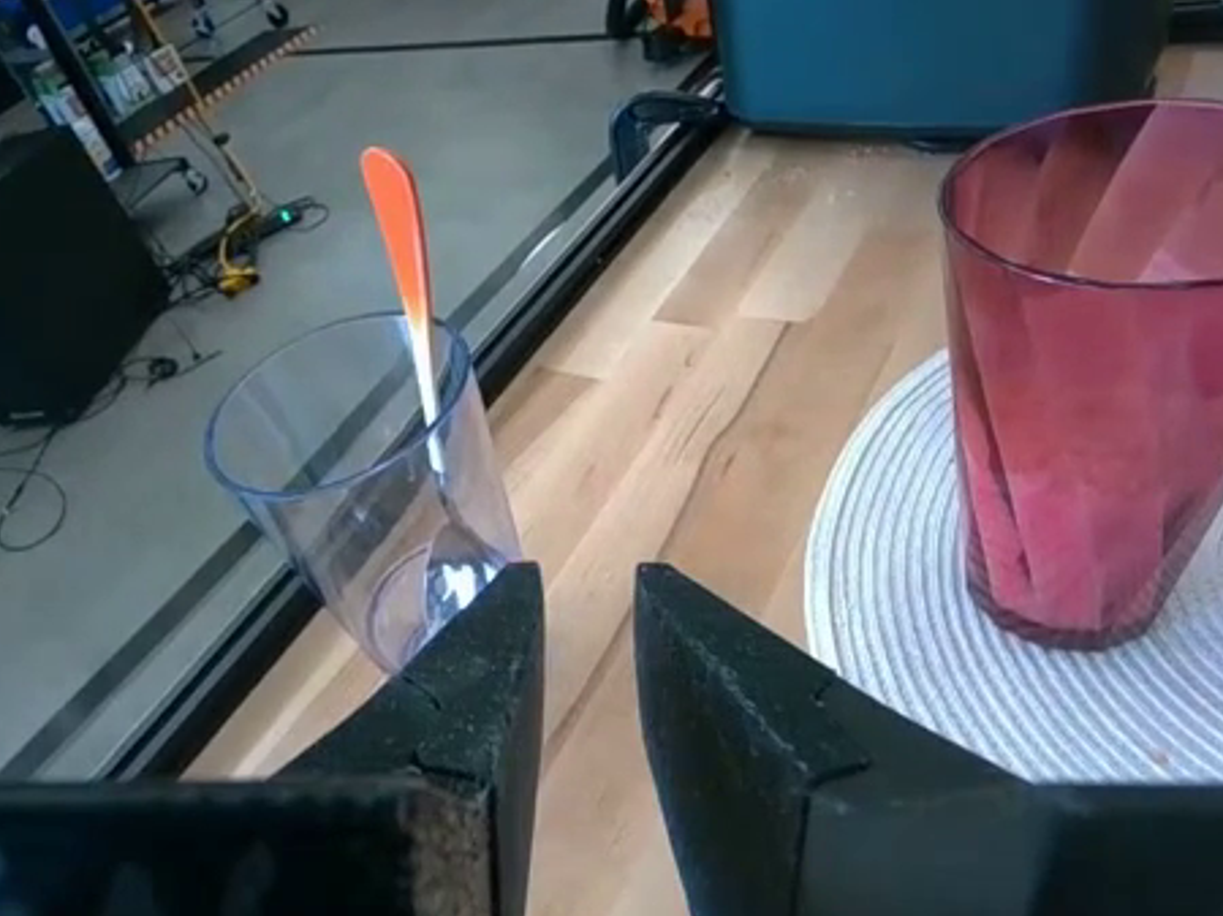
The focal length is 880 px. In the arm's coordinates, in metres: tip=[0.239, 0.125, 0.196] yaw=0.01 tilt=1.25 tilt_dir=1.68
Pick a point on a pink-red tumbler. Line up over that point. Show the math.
Pink-red tumbler: at (1140, 357)
Going straight down, the gripper lands: below the image
Error right in the image ≈ 0.121 m
Error up in the image ≈ 0.095 m
Image right, in the arm's axes = (cos(yaw), sin(yaw)) = (cos(0.01), sin(0.01)) = (1.000, 0.010)
Image up, in the arm's axes = (-sin(yaw), cos(yaw)) = (-0.010, 1.000)
Move = error right · image right + error up · image up = 0.121 · (1.000, 0.010) + 0.095 · (-0.010, 1.000) = (0.120, 0.096) m
Goal = tip + move = (0.239, 0.125) + (0.120, 0.096) = (0.359, 0.221) m
Distance to move = √(0.120² + 0.096²) = 0.154 m
Lined up before moving (within 0.02 m)? 0.154 ≥ 0.02, so no
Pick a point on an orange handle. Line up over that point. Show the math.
Orange handle: at (400, 235)
Going straight down, the gripper lands: below the image
Error right in the image ≈ -0.052 m
Error up in the image ≈ 0.177 m
Image right, in the arm's axes = (cos(yaw), sin(yaw)) = (cos(0.01), sin(0.01)) = (1.000, 0.010)
Image up, in the arm's axes = (-sin(yaw), cos(yaw)) = (-0.010, 1.000)
Move = error right · image right + error up · image up = -0.052 · (1.000, 0.010) + 0.177 · (-0.010, 1.000) = (-0.054, 0.176) m
Goal = tip + move = (0.239, 0.125) + (-0.054, 0.176) = (0.185, 0.301) m
Distance to move = √((-0.054)² + 0.176²) = 0.184 m
Lined up before moving (within 0.02 m)? 0.184 ≥ 0.02, so no
